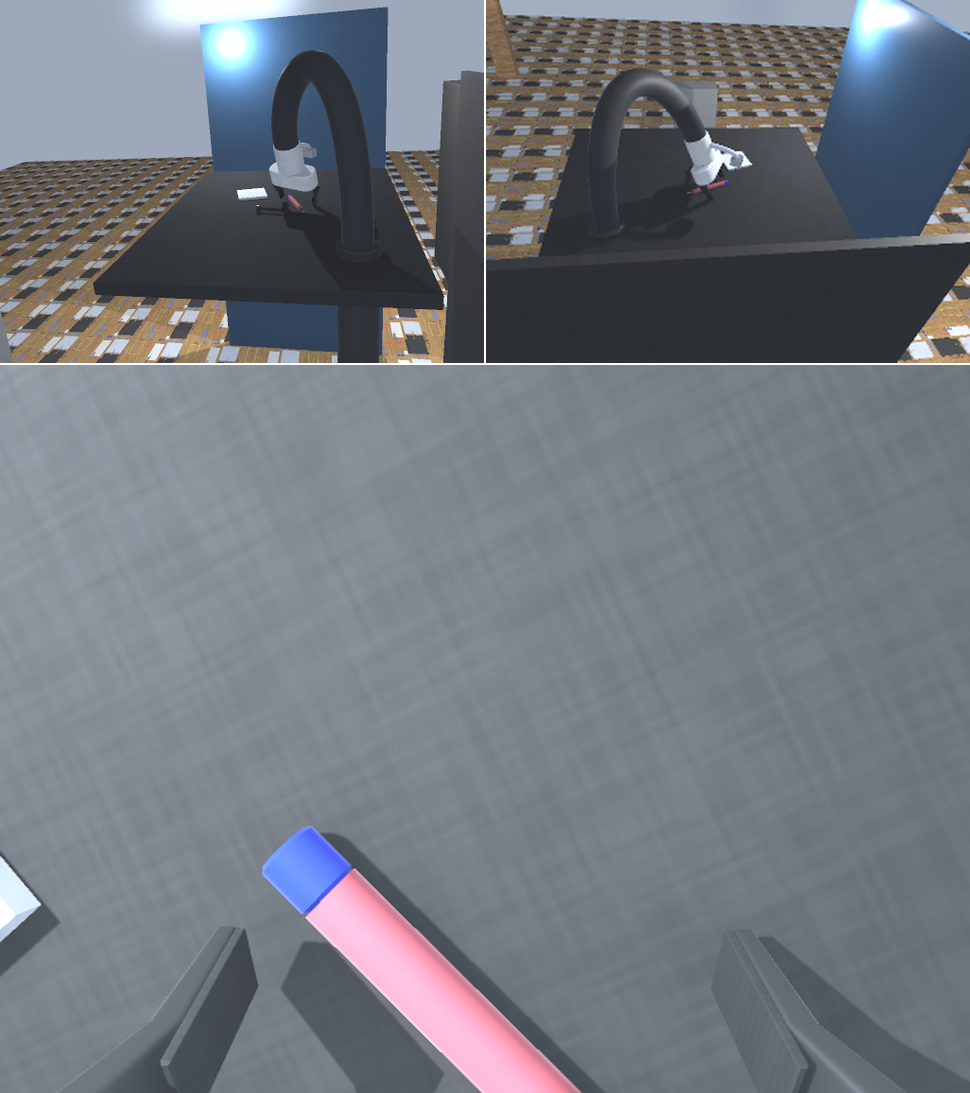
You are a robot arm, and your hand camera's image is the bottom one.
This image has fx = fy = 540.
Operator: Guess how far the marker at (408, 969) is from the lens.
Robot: 0.111 m
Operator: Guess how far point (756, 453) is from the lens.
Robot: 0.115 m
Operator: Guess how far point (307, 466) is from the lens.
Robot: 0.122 m
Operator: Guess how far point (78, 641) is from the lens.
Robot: 0.127 m
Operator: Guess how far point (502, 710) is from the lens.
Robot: 0.121 m
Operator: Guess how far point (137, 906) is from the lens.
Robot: 0.129 m
